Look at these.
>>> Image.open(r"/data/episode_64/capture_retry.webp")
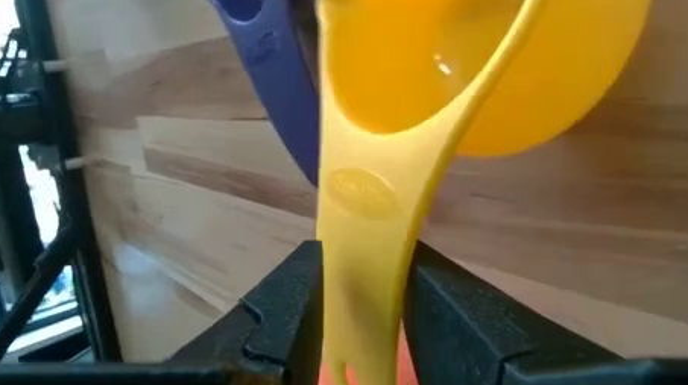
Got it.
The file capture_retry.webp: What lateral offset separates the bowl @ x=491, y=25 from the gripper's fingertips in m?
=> Should be 0.034 m to the right.
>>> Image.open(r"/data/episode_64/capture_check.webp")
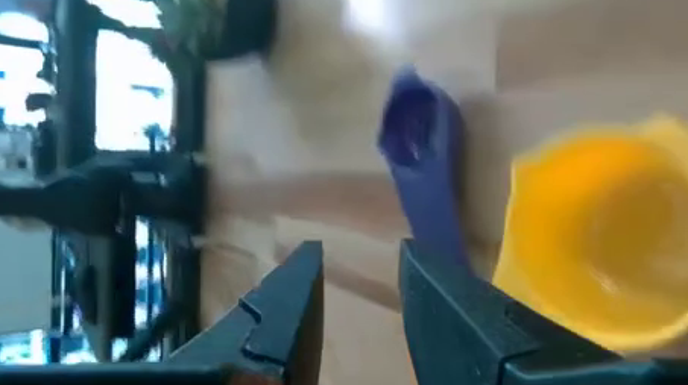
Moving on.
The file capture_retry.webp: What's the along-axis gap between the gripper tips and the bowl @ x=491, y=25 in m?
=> Close to 0.036 m.
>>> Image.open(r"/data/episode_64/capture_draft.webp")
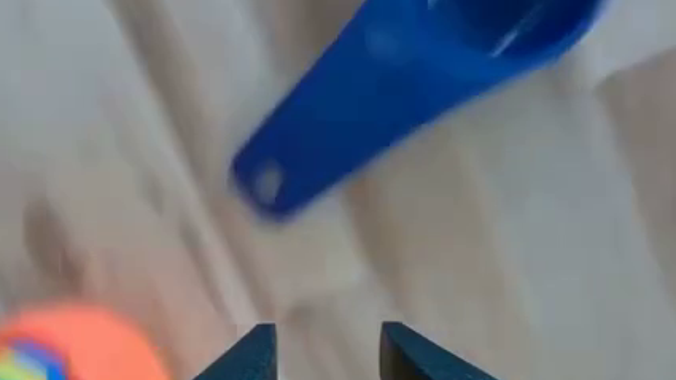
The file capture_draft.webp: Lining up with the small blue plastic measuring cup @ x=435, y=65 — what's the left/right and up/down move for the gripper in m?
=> Approximately 0.032 m to the right and 0.055 m up.
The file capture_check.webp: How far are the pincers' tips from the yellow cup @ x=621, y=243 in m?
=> It measures 0.137 m.
